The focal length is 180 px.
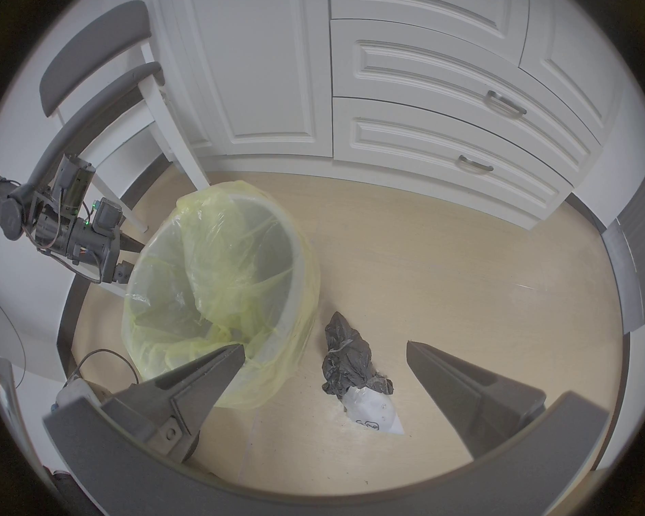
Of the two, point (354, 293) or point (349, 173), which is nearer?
point (354, 293)

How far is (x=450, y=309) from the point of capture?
343mm

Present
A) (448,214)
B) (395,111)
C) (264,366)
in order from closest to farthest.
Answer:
(264,366) < (395,111) < (448,214)

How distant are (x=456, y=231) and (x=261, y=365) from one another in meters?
0.574

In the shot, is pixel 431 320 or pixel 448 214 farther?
pixel 448 214

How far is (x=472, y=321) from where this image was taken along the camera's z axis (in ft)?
1.060

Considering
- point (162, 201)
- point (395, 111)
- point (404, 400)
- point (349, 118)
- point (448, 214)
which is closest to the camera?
point (404, 400)

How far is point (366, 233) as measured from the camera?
45.3 cm

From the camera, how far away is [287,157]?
0.530m

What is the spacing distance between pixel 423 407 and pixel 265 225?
0.426 metres

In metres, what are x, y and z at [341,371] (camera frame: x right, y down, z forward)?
(0.026, 0.150, 0.209)

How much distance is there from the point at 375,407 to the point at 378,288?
0.236 metres

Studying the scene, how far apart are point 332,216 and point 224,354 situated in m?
0.451

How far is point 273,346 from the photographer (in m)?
0.119

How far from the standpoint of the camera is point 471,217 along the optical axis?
1.529 feet

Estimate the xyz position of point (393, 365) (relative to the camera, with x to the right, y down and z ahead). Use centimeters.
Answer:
(14.0, 21.1, 30.1)

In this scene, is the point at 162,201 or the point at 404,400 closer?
the point at 404,400

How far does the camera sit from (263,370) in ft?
0.371

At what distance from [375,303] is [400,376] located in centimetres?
15.9

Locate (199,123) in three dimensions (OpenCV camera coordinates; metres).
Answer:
(-0.422, -0.463, 0.435)

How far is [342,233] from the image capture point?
0.458 meters

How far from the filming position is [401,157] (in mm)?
421

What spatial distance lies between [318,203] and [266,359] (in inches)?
18.33
